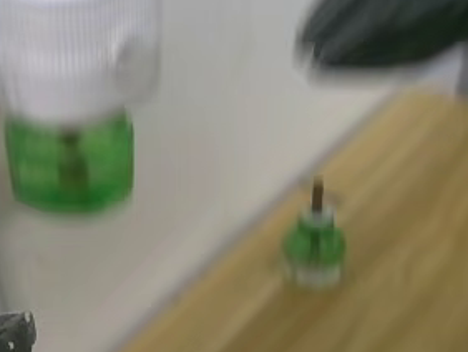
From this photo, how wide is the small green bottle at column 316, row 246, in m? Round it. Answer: 0.04 m
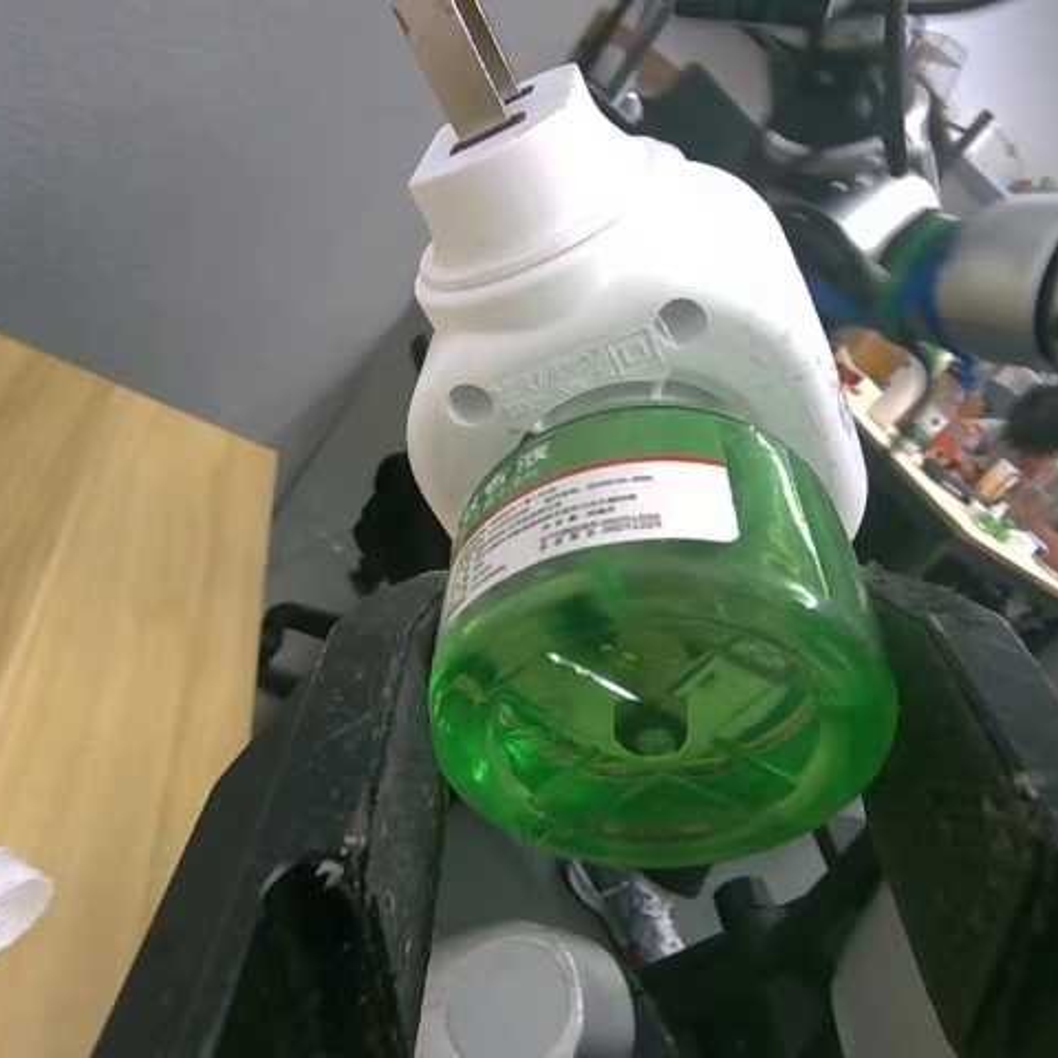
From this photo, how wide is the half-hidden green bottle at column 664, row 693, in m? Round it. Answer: 0.04 m
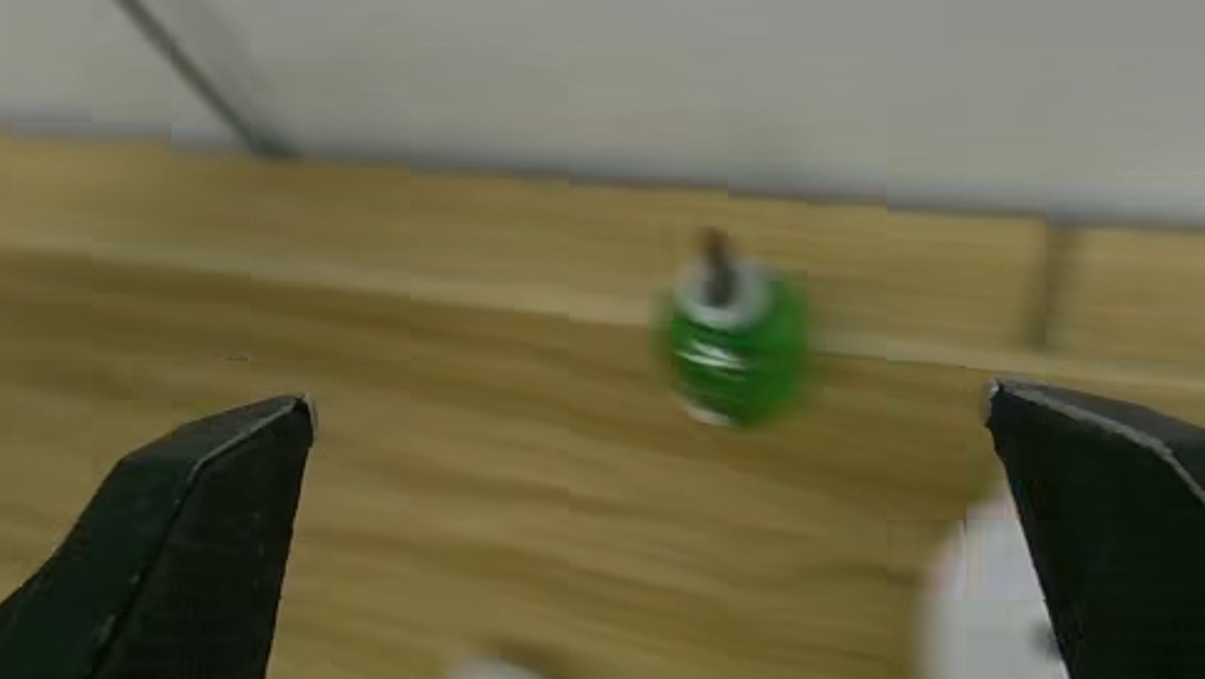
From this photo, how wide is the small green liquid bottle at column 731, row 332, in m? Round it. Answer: 0.05 m
